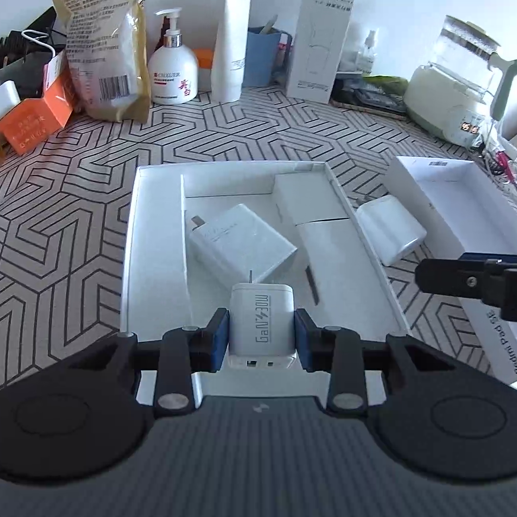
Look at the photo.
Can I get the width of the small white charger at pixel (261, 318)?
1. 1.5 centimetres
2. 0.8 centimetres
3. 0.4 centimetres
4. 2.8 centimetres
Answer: 4.
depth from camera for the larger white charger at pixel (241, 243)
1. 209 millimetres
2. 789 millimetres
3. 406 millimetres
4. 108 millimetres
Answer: 1.
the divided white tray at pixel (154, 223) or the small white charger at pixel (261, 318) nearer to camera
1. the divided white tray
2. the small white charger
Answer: 2.
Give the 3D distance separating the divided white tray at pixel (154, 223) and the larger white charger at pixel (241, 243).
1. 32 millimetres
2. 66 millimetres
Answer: 2.
